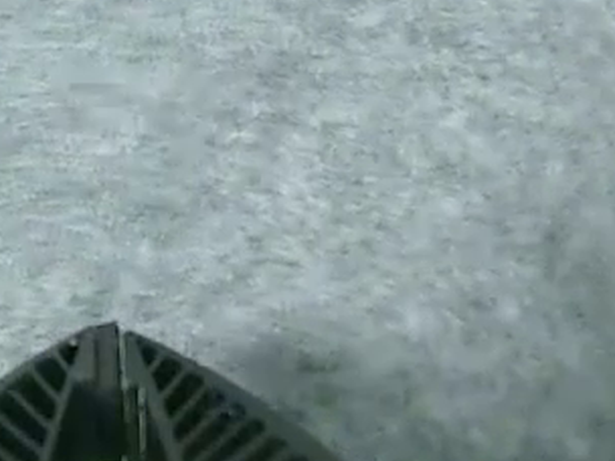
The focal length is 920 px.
Looking at this photo, what's the depth of the surface at (284, 251)?
Answer:
That's 0.137 metres.
How far does the surface at (446, 5) sit from the surface at (569, 439)?
Answer:
Estimated: 0.070 metres.
What is the depth value of the surface at (225, 348)?
Answer:
Its depth is about 0.129 metres.
Now determine: the surface at (569, 439) or the surface at (603, 23), which is farther from the camera?
Answer:
Probably the surface at (603, 23).
Is distance camera to the surface at (504, 61) smaller than 0.1 metres? (yes/no)
Answer:
No.
Give me the direct distance from the surface at (225, 348) to the surface at (310, 453).
Answer:
That's roughly 0.034 metres.
Of the surface at (446, 5) and the surface at (310, 453), which sits deeper in the scene?
Answer:
It would be the surface at (446, 5).
how far between the surface at (284, 251) and the surface at (603, 23)
Answer:
Approximately 0.066 metres.
